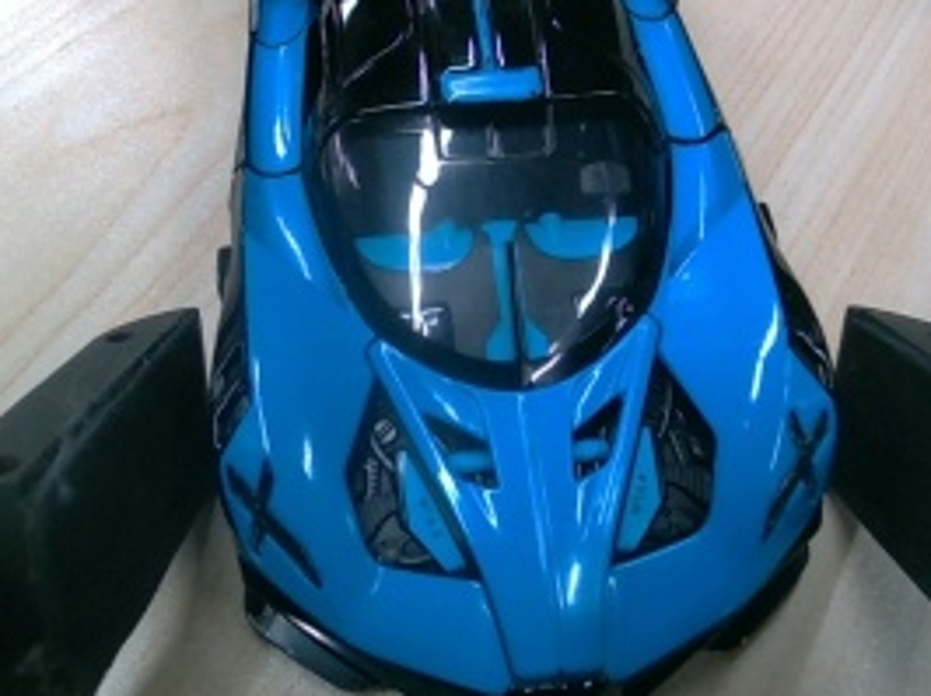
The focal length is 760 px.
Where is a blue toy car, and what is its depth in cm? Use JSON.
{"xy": [523, 414], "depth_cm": 7.5}
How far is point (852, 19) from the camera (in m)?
0.14
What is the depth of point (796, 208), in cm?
12.2
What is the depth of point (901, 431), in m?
0.07
